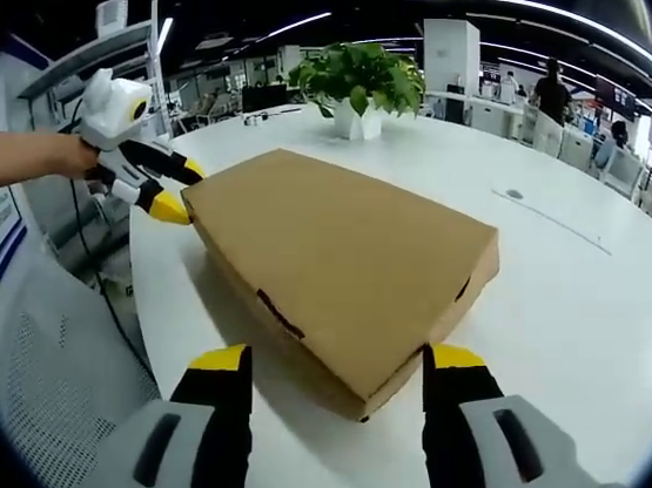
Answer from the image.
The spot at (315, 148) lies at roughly 24.6 in from the camera.
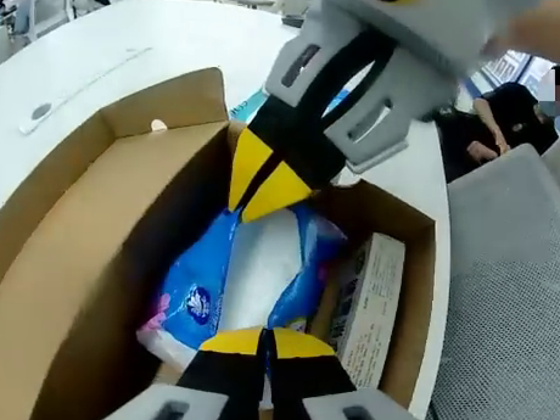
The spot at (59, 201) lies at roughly 6.6 in from the camera.
